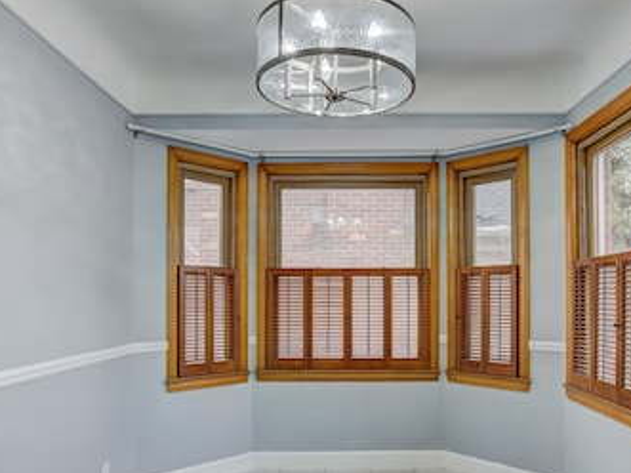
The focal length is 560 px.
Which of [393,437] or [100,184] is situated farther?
[393,437]

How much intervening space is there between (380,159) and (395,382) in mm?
1605

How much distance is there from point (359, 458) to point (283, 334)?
41.2 inches

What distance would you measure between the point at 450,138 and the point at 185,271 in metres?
1.92

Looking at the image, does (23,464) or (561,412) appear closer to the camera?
(23,464)

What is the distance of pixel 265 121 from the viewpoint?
3565mm

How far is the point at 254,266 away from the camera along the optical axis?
4027 millimetres

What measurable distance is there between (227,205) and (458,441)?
7.70 ft

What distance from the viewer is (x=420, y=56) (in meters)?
3.26

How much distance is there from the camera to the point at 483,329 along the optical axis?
146 inches

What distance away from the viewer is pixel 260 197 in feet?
13.3

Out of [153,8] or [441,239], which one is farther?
[441,239]

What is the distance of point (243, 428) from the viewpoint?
152 inches

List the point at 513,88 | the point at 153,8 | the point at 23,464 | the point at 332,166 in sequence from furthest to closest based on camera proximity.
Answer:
the point at 332,166
the point at 513,88
the point at 153,8
the point at 23,464

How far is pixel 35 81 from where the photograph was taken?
255cm

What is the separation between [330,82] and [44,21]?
1282 mm

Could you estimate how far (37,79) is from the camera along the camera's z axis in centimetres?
257

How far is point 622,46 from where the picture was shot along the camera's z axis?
273 centimetres

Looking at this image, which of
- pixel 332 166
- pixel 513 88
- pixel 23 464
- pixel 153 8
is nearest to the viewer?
pixel 23 464

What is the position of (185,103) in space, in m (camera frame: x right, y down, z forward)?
(-0.78, -0.79, 3.59)

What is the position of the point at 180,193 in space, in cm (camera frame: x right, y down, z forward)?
(-87, -26, 377)

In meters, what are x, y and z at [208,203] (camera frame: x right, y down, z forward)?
(-0.72, -0.21, 3.96)

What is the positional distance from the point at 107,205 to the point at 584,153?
2.72m
